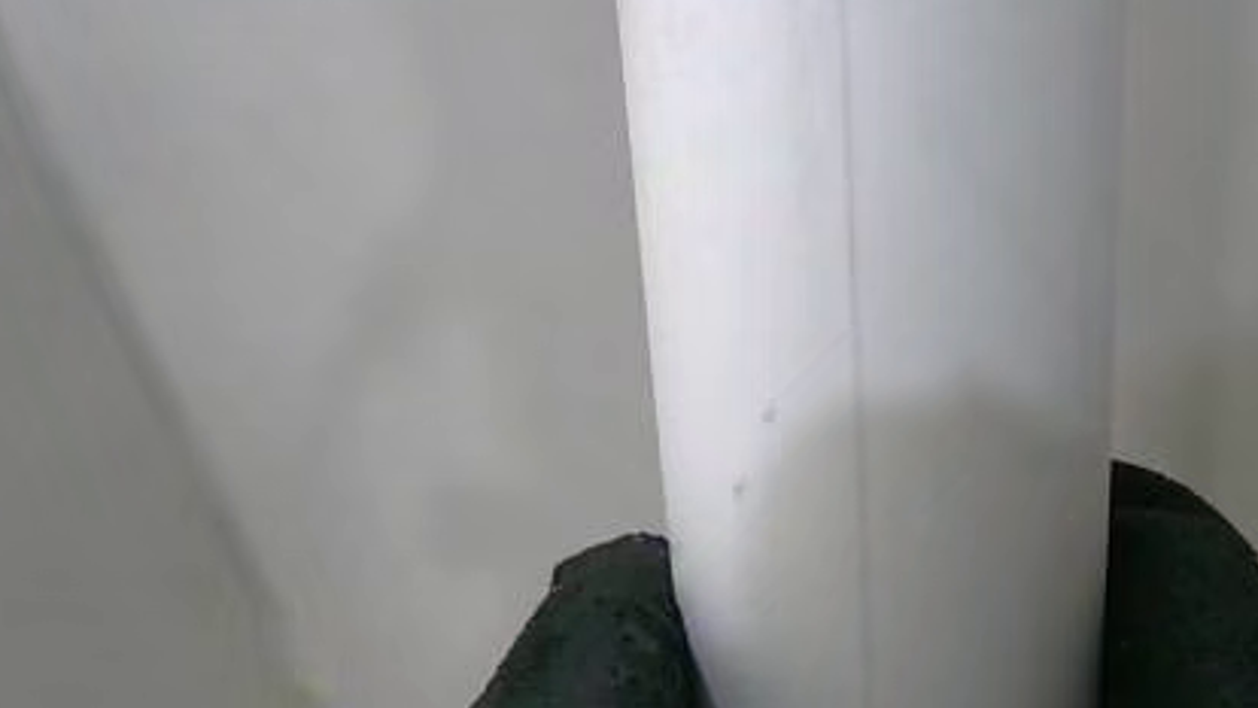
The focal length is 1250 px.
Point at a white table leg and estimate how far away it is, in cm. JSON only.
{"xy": [870, 350], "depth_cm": 6.8}
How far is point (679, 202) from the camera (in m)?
0.07
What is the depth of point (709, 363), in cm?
7.2
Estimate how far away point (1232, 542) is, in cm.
7.7
